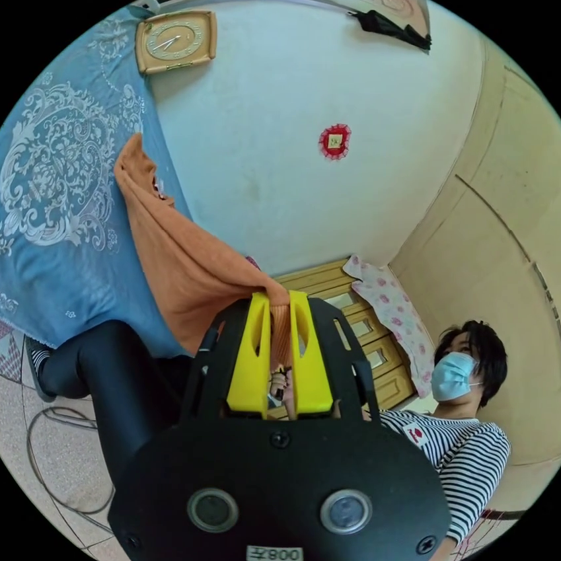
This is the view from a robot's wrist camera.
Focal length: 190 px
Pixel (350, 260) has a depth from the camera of 9 feet.
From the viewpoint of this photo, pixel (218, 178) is 4 feet away.
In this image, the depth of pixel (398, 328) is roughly 7 feet.
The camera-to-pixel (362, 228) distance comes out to 8 feet.
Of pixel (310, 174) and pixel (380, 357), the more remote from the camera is pixel (380, 357).
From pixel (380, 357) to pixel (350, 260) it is 5 feet.
